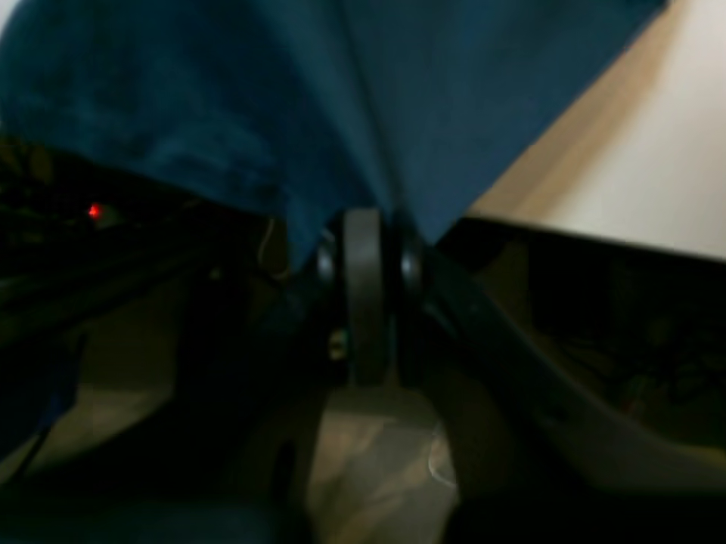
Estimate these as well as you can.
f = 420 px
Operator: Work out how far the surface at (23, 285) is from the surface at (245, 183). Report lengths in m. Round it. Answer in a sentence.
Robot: In the real scene, the surface at (23, 285) and the surface at (245, 183) are separated by 0.20 m, point to point.
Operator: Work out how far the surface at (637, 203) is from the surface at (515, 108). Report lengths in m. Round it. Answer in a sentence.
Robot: In the real scene, the surface at (637, 203) and the surface at (515, 108) are separated by 0.07 m, point to point.
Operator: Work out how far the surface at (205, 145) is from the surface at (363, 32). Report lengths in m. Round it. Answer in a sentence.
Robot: In the real scene, the surface at (205, 145) and the surface at (363, 32) are separated by 0.06 m, point to point.
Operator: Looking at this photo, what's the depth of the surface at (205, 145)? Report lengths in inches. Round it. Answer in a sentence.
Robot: Seen from the camera, the surface at (205, 145) lies at a depth of 5 in.
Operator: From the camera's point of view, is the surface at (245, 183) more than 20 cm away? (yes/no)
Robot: no
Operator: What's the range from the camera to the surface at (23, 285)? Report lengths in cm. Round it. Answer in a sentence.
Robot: Seen from the camera, the surface at (23, 285) lies at a depth of 26 cm.
